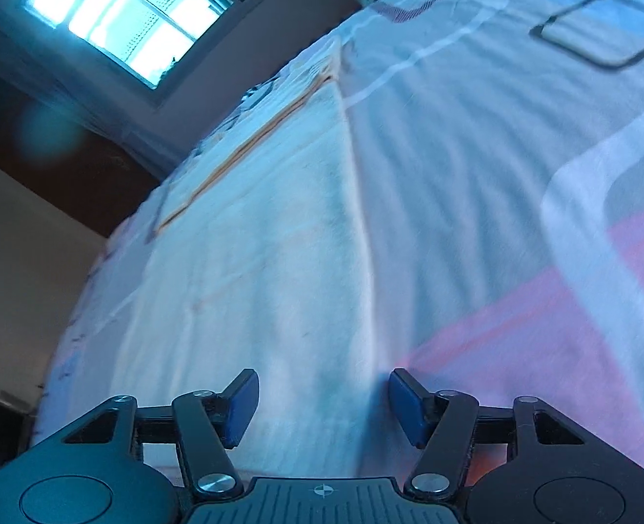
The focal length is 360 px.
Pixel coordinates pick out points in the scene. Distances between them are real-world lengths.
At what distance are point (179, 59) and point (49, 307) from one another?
6.428ft

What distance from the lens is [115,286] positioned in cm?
63.9

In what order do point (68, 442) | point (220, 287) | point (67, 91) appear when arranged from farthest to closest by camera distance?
point (67, 91) > point (220, 287) > point (68, 442)

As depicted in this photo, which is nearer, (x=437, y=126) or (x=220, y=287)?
(x=437, y=126)

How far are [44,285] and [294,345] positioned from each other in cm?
284.9

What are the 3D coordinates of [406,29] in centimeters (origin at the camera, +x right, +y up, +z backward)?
(9.8, 27.7, -36.0)

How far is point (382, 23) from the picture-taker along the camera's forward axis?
0.423 m

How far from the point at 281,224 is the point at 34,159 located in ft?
9.173

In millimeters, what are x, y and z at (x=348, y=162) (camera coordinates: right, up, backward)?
(20, 77, -274)

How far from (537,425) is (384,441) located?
0.252 feet

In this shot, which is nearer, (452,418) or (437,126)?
(452,418)

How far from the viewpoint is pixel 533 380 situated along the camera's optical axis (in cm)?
11.3

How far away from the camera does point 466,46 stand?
26.0 cm

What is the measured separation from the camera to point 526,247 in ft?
0.469

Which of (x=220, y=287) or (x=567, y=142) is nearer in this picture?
(x=567, y=142)

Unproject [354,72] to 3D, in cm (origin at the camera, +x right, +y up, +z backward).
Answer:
(3.7, 22.0, -37.9)

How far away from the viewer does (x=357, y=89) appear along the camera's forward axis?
34.5cm

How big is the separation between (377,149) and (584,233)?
0.169 metres

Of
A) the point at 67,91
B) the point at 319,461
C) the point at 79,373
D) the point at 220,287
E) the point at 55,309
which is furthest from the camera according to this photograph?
the point at 55,309

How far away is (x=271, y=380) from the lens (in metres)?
0.199

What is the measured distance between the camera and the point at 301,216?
0.911 ft

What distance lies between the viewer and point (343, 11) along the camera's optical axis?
5.534ft

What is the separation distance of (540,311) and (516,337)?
0.046 ft
